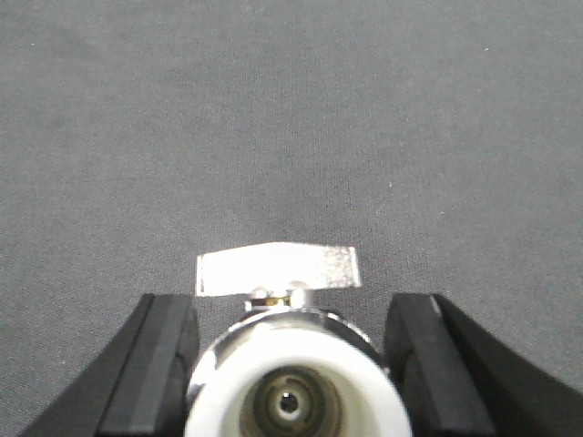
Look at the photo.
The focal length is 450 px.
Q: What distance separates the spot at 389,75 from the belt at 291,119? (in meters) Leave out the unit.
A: 0.122
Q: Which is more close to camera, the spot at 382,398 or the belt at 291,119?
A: spot at 382,398
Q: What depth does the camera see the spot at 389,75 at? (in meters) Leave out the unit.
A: 0.472
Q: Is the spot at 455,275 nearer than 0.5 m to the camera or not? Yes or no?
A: yes
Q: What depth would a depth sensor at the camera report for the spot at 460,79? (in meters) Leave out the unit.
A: 0.468
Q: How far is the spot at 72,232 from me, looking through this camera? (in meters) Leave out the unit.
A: 0.359
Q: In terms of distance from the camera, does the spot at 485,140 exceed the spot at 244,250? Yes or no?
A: yes
